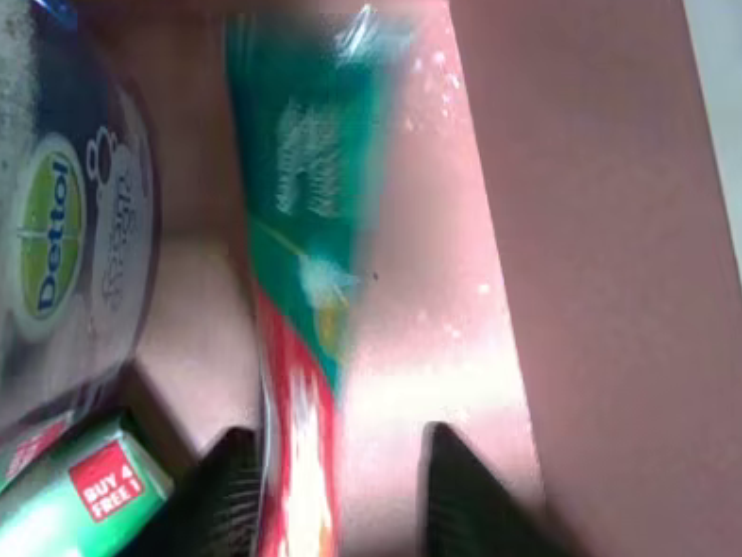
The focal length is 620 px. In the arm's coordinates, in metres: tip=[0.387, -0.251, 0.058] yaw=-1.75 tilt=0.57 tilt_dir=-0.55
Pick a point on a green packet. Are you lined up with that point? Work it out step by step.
Green packet: pixel (48, 522)
Where the gripper would land: (261, 380)
Offset right in the image ≈ -0.046 m
Offset up in the image ≈ -0.023 m
Image right, in the arm's axes = (cos(yaw), sin(yaw)) = (cos(-1.75), sin(-1.75)) = (-0.178, -0.984)
Image up, in the arm's axes = (-sin(yaw), cos(yaw)) = (0.984, -0.178)
Move = offset right × image right + offset up × image up = -0.046 × (-0.178, -0.984) + (-0.023) × (0.984, -0.178) = (-0.014, 0.049) m
Target = tip + move = (0.387, -0.251) + (-0.014, 0.049) = (0.373, -0.202) m
Distance to move = √((-0.014)² + 0.049²) = 0.051 m
Lined up (within 0.02 m)? 0.051 ≥ 0.02, so no
